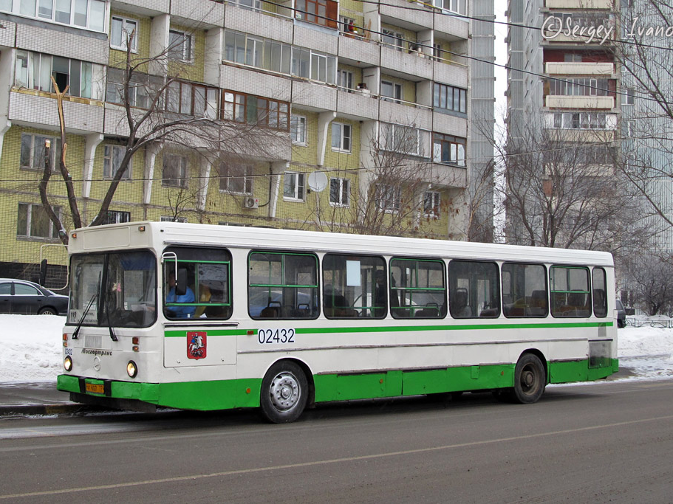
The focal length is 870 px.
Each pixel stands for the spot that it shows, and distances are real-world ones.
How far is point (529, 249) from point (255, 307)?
583 centimetres

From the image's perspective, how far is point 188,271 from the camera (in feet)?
36.3

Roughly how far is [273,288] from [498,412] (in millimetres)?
4495

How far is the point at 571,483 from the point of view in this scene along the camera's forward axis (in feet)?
26.2

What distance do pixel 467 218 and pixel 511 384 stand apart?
2939cm

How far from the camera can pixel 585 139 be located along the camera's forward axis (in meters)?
37.6

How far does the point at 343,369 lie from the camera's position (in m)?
12.5

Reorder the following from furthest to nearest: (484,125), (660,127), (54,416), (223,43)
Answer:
(484,125) > (223,43) > (660,127) > (54,416)

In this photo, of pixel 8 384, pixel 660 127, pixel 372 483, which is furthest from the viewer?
pixel 660 127

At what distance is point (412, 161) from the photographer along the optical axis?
3723cm

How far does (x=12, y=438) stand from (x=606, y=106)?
71.9 meters

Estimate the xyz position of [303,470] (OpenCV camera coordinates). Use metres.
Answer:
(-0.31, 2.09, 8.30)

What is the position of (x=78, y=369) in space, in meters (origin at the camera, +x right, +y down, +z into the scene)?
(-3.42, 1.56, 11.51)

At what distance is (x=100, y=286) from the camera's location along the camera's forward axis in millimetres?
11454

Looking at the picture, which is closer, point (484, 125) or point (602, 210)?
point (602, 210)

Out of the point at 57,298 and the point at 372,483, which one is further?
the point at 57,298

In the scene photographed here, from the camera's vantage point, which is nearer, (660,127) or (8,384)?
(8,384)

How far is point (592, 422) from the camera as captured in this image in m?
12.4

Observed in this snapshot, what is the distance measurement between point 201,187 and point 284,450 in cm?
2492

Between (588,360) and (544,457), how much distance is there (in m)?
7.42

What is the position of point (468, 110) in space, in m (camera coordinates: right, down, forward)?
(7.88, -8.45, 51.85)

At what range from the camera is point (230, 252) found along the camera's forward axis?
11.5 meters

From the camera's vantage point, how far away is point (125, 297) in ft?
36.5
